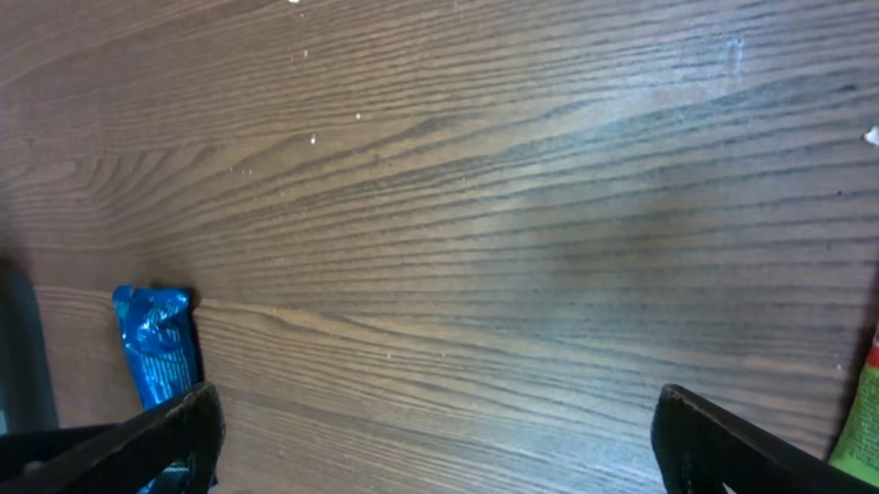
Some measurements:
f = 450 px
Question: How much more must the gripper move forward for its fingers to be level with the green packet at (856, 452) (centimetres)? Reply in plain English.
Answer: The axial distance from the jaws to the green packet at (856, 452) is 6.1 cm.

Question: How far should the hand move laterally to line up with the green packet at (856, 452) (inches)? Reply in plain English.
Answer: In the left-right direction, the green packet at (856, 452) is displaced from the claw by 6.8 in right.

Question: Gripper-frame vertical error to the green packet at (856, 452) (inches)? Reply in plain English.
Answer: In the gripper's own frame, the vertical correction needed to align with the green packet at (856, 452) is 3.3 in down.

